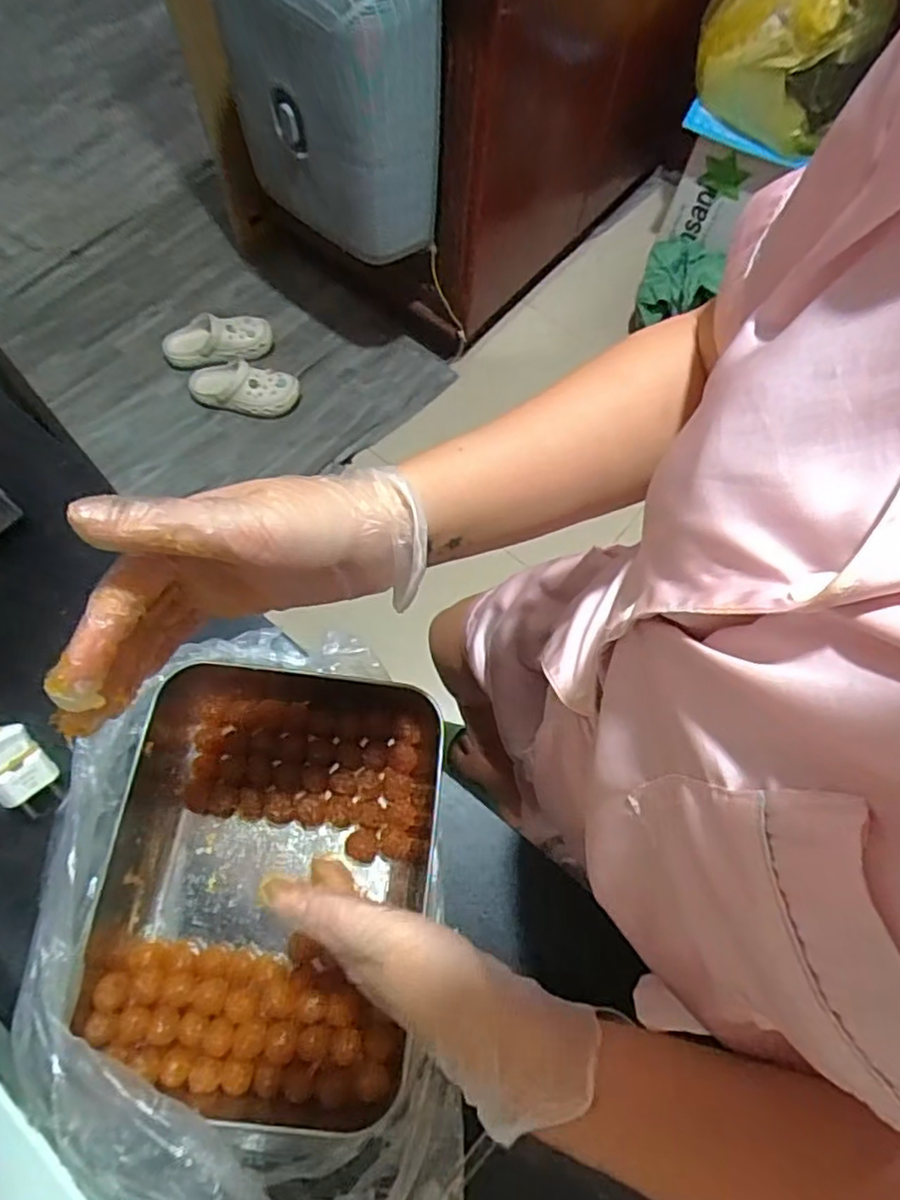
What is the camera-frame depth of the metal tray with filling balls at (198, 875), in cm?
42.4
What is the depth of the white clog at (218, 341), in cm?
158.3
